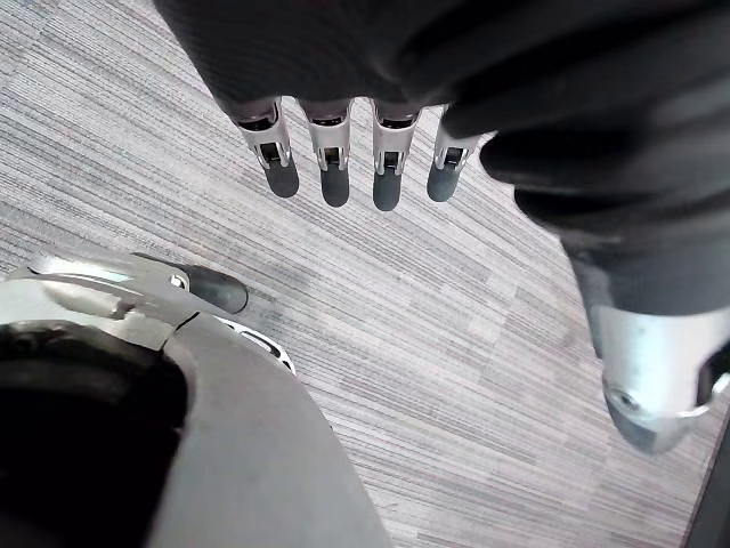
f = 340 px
distance camera point (314, 410)
Answer in cm. Tell me briefly. It's roughly 15.5cm from the lens.
Tell me how far it is between point (314, 410) and point (149, 97). Answer in cm. Tell me briefly. Approximately 55.9cm.
Depth to point (584, 293), please. Answer in cm. Tell me briefly. Roughly 9.4cm.
What's the depth to point (638, 371) in cm? Tell me briefly. Maybe 9.8cm.
How far back is point (398, 419) relative to point (229, 101), as seen by the camera in cm? Tell me briefly. Roughly 56.3cm.
What distance is point (149, 97) from the camera at in cm? Tell me briefly. Looks like 50.0cm.
Checking: how far is point (220, 174) from my camera right now in cm? Tell me briefly. About 53.5cm.
